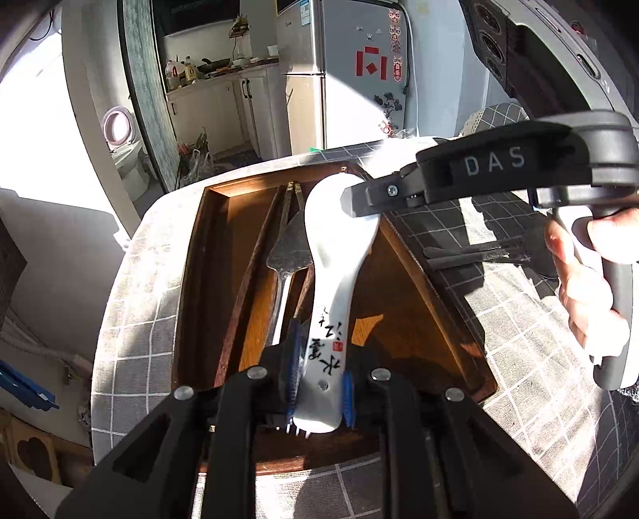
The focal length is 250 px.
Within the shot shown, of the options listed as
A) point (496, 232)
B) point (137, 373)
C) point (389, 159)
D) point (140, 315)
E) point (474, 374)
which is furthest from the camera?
point (389, 159)

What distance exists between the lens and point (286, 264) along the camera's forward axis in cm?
17.6

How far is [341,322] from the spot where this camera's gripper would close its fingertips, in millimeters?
22

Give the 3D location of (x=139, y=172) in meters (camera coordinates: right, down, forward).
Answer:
(-1.434, -0.742, 1.497)

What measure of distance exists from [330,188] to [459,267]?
0.139 m

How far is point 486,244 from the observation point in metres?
0.210

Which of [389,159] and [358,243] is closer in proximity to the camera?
[358,243]

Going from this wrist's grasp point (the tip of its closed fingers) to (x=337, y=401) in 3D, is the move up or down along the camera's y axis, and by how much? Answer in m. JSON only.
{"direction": "down", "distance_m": 0.022}

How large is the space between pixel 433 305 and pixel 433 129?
93.0cm

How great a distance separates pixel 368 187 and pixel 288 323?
0.316 feet

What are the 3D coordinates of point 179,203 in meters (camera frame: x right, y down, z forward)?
(-0.194, -0.085, 0.298)

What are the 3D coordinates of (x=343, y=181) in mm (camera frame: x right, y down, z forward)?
(15, -48, 137)

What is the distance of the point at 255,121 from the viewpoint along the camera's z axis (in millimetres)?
1392

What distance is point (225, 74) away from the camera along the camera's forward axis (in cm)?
138.8

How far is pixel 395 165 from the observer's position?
1.051 ft

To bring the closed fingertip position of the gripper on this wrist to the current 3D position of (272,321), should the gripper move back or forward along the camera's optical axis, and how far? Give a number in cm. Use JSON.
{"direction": "forward", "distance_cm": 2.3}

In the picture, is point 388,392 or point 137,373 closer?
point 388,392

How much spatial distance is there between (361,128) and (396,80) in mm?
258

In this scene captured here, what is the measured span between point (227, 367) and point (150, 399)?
0.245ft

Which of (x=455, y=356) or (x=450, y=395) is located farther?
(x=455, y=356)

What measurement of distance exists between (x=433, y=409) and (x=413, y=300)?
0.103 meters

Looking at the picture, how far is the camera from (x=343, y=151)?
1.206 feet

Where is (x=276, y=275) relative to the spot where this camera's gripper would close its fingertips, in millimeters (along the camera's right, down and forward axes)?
(-31, -26, 53)

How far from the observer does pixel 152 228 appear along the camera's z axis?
0.263m

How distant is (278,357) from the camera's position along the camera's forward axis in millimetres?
91

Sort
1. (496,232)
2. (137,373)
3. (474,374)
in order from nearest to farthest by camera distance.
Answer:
(474,374) < (137,373) < (496,232)

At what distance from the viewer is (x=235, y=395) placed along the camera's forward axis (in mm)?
66
